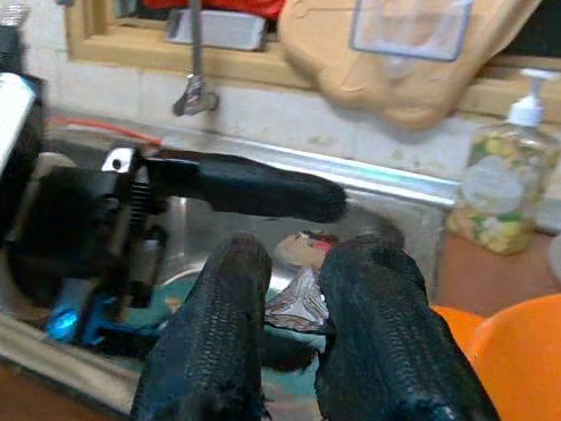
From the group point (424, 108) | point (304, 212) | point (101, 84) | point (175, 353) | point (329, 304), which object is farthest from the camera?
point (101, 84)

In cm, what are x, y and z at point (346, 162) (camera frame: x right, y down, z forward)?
(9.5, -6.9, 66.6)

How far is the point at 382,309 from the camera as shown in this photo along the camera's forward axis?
2.71 inches

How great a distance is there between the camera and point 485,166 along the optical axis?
0.49 metres

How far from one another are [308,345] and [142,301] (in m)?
0.12

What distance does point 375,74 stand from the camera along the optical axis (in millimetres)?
607

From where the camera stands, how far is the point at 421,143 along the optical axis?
62.8 cm

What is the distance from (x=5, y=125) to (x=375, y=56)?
0.55 meters

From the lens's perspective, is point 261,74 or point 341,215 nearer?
point 341,215

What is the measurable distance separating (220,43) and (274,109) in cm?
14.7

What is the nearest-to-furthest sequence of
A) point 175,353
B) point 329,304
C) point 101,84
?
point 175,353
point 329,304
point 101,84

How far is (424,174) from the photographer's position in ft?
2.09

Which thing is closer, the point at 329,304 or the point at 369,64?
the point at 329,304

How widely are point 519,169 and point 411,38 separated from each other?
202 mm

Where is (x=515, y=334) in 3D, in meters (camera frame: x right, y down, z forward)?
(0.131, 0.069, 0.262)

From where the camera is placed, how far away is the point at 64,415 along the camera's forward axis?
0.810 feet

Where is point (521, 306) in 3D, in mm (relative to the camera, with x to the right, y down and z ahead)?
(140, 56, 273)

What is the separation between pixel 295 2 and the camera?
2.063ft

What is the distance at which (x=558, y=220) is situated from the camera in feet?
1.81

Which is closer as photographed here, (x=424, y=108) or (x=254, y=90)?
(x=424, y=108)

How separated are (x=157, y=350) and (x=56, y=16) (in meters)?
0.93

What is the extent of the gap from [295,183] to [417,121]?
0.47 m

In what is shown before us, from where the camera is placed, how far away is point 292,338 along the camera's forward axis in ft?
0.32
